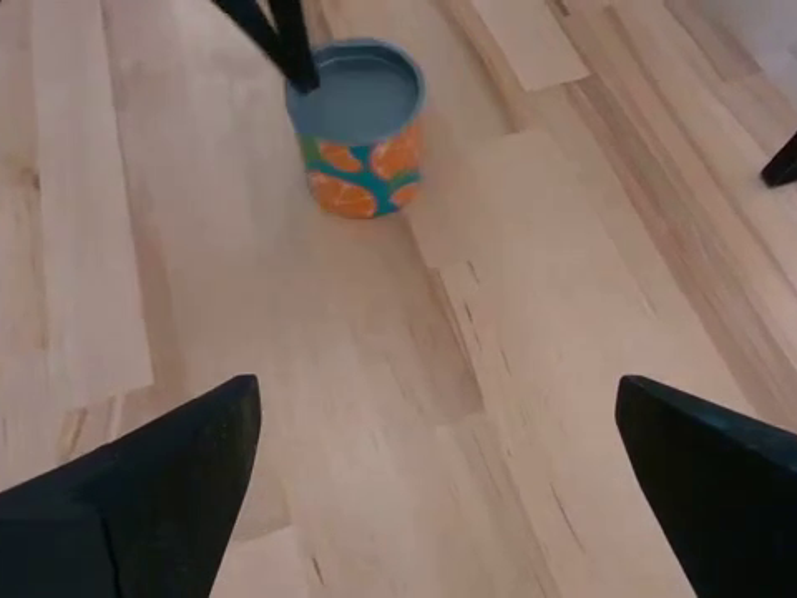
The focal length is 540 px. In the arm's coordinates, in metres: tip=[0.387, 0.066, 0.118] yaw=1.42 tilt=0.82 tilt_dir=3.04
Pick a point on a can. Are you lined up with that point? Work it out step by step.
Can: pixel (354, 118)
Spot straight below the gripper: (440, 484)
Offset right in the picture ≈ -0.035 m
Offset up in the picture ≈ 0.147 m
Picture right, in the arm's axes = (cos(yaw), sin(yaw)) = (cos(1.42), sin(1.42)) = (0.150, 0.989)
Picture up, in the arm's axes = (-sin(yaw), cos(yaw)) = (-0.989, 0.150)
Move = offset right × picture right + offset up × picture up = -0.035 × (0.150, 0.989) + 0.147 × (-0.989, 0.150) = (-0.151, -0.013) m
Target = tip + move = (0.387, 0.066) + (-0.151, -0.013) = (0.236, 0.053) m
Distance to move = √((-0.151)² + (-0.013)²) = 0.152 m
Lined up (within 0.02 m)? 0.152 ≥ 0.02, so no
